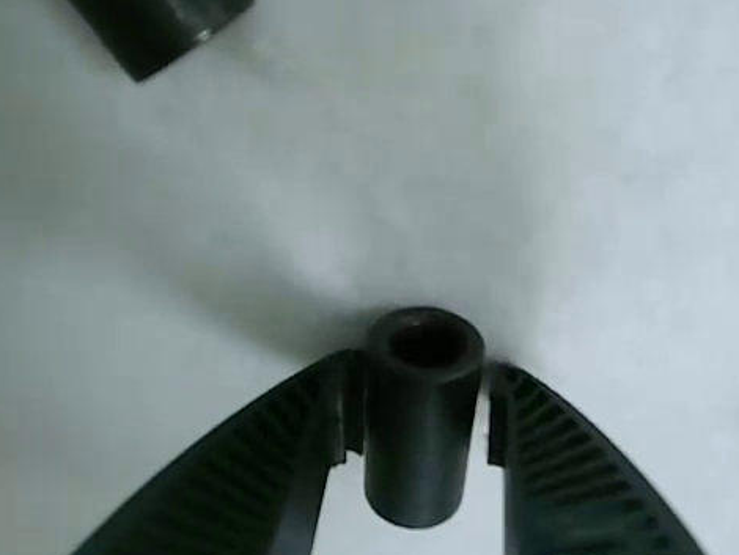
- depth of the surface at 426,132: 11.1 cm
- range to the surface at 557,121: 10.8 cm
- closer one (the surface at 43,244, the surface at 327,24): The surface at 327,24
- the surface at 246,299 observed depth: 13.3 cm
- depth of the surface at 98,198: 12.4 cm
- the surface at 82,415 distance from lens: 15.4 cm
